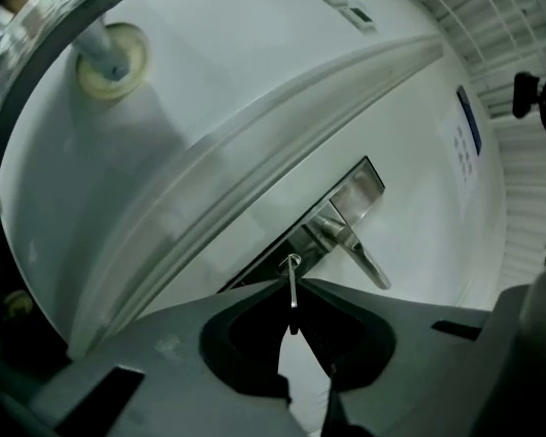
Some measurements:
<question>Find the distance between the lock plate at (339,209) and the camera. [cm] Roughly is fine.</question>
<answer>Around 20 cm.</answer>
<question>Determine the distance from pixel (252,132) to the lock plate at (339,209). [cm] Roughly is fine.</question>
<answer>approx 16 cm</answer>
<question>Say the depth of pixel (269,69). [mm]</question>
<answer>181 mm or so.</answer>
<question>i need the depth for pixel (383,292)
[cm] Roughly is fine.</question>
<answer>The depth is 27 cm.</answer>
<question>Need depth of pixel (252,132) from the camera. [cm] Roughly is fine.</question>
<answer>Somewhere near 19 cm.</answer>
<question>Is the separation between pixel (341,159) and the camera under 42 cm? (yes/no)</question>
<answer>yes</answer>
